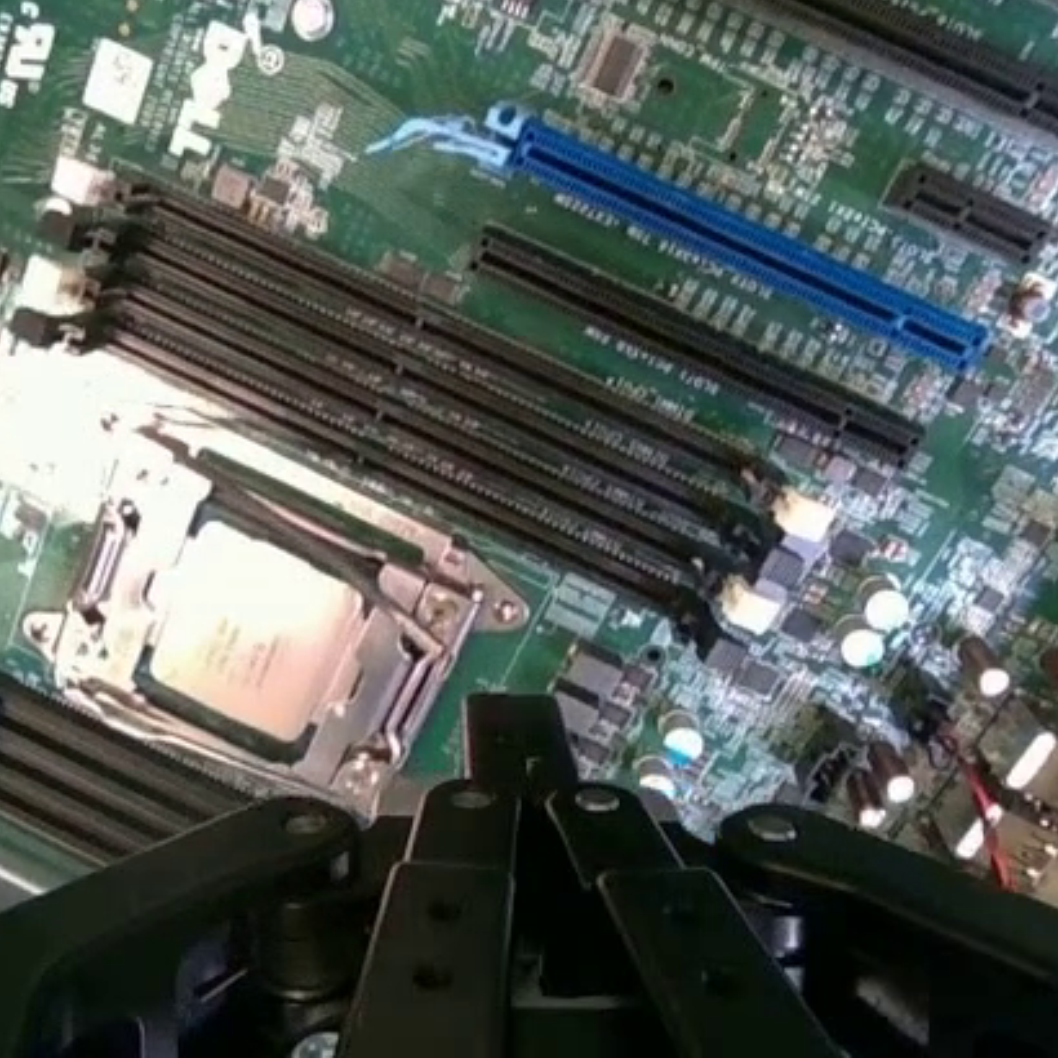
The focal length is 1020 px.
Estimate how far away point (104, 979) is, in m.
0.08
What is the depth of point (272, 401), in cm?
20.9
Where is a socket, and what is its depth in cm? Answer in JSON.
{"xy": [99, 571], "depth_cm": 22.6}
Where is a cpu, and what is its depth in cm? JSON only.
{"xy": [246, 641], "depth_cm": 22.0}
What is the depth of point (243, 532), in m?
0.21
